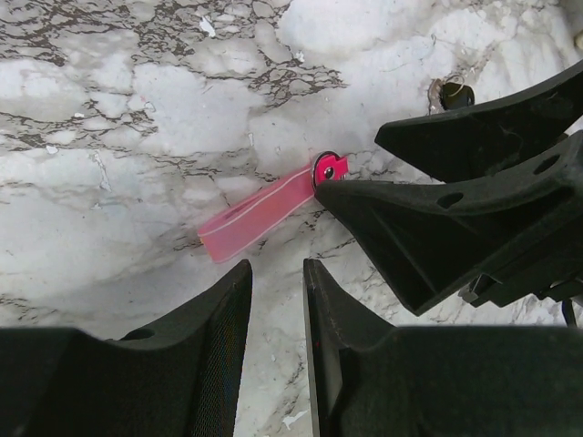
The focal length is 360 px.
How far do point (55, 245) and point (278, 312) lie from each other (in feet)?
0.380

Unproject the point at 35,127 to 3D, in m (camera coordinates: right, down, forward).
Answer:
(-0.101, -0.037, 0.137)

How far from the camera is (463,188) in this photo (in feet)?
0.424

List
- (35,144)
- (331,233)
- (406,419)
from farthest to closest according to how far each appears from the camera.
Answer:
(331,233), (35,144), (406,419)

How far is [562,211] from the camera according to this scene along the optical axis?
97 mm

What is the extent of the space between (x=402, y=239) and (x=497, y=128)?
7.9cm

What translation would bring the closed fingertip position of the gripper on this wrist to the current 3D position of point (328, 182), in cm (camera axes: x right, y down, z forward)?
(2.4, -3.9, 3.5)

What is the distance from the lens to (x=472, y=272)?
13.2 centimetres

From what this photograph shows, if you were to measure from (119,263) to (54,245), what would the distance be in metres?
0.026

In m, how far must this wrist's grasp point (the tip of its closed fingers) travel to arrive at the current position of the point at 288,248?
0.058

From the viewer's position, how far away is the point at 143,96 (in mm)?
158

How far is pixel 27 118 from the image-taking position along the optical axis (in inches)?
5.34

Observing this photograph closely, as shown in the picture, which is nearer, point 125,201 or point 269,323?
point 125,201

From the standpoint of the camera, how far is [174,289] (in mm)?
171

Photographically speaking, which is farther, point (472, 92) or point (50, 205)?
point (472, 92)

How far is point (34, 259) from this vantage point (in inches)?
5.49

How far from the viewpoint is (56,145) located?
0.141 m

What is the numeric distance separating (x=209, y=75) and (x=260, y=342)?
0.144 m

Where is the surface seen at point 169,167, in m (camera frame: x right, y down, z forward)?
(-0.059, -0.026, 0.167)

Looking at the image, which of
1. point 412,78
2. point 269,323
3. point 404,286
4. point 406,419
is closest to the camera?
point 406,419

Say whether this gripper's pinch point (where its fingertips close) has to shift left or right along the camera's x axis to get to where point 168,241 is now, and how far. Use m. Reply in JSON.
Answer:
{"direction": "left", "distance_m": 0.052}

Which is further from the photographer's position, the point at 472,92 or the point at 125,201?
the point at 472,92

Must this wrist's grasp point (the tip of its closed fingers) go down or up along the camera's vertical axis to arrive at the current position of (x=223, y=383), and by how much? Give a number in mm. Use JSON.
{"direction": "down", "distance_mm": 20}

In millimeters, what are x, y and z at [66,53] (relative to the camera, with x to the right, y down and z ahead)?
(-91, -68, 141)

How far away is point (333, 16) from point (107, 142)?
15.3cm

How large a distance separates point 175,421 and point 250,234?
4.71 inches

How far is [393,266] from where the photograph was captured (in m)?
0.172
